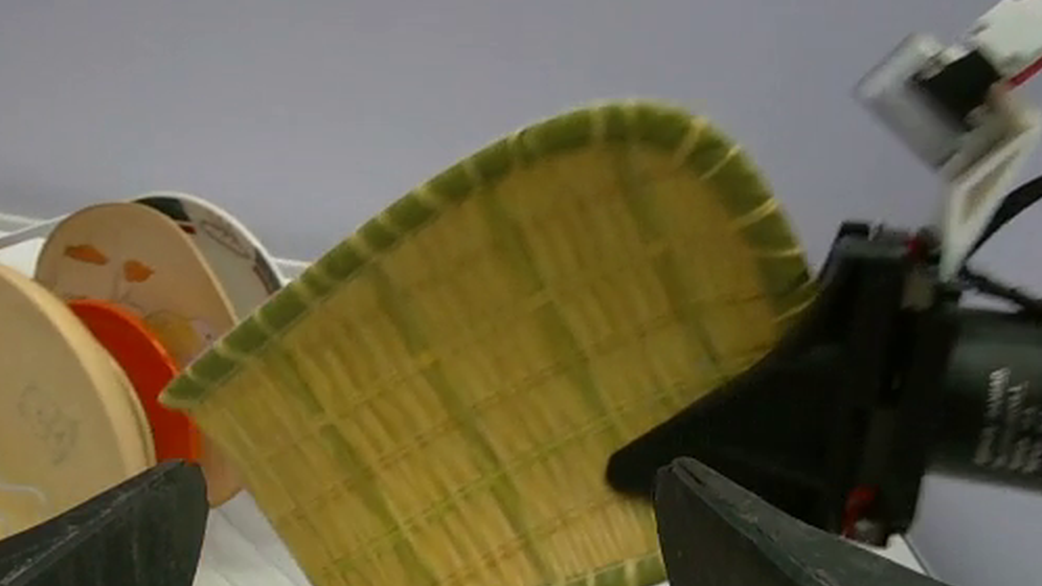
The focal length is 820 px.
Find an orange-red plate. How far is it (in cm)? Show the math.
Position in the image: (118, 329)
Edges: (104, 302), (196, 461)
Apparent span = √((196 - 104)² + (461 - 302)²) = 184 px
Real span ≈ 10.8 cm
Distance from the camera = focal length × real span / apparent span = 820 × 10.8 / 184 = 48.1 cm
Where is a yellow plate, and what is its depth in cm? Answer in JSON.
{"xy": [26, 419], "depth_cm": 42.6}
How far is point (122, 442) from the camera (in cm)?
38.7
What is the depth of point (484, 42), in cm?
68.5
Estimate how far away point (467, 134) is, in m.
0.75
